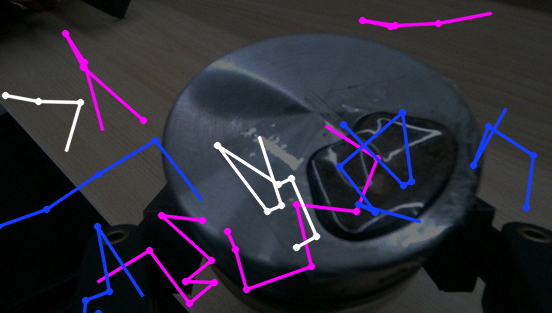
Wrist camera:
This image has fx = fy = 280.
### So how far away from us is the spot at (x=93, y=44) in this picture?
The camera is 27 centimeters from the spot at (x=93, y=44).

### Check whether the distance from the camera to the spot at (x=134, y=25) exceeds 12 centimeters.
Yep

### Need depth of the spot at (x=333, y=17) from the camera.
The spot at (x=333, y=17) sits about 27 centimeters away.

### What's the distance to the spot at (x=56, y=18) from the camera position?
About 30 centimeters.

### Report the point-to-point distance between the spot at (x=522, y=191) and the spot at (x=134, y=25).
Roughly 34 centimeters.

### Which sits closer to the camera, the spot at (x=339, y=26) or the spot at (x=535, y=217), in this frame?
That's the spot at (x=535, y=217).

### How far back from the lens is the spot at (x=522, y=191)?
I'd estimate 15 centimeters.

